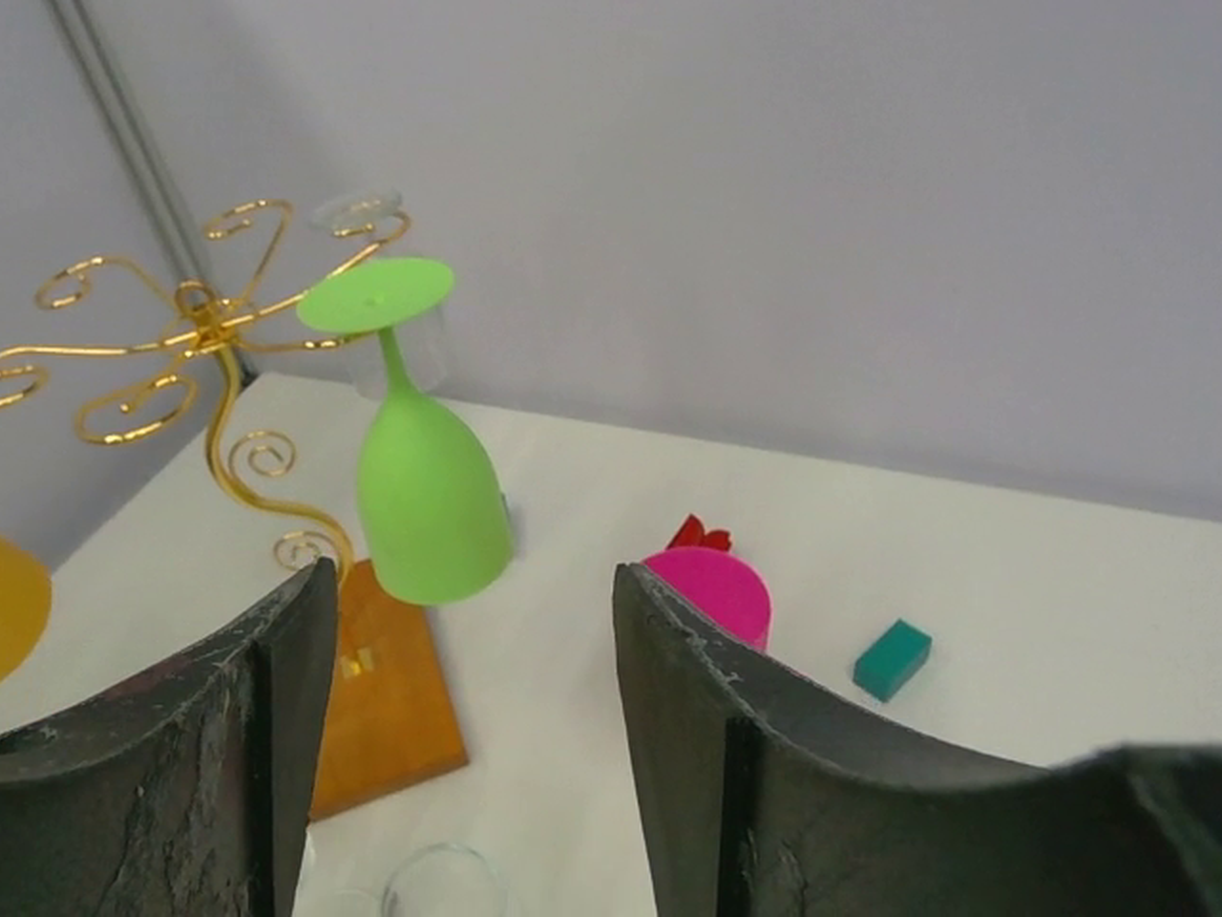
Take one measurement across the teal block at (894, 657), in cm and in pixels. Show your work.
Actual size ≈ 5.6 cm
Endpoints: (864, 688), (921, 631)
Size in the image = sqrt((921 - 864)^2 + (688 - 631)^2) = 81 px
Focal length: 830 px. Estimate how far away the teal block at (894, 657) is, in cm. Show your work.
Distance from the camera = focal length * actual size / size in the image = 830 * 5.6 / 81 = 57.4 cm
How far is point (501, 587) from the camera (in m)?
0.69
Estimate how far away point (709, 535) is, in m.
0.65
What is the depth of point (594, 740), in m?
0.57
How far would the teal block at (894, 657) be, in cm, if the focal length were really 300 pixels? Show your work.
Distance from the camera = focal length * actual size / size in the image = 300 * 5.6 / 81 = 20.7 cm
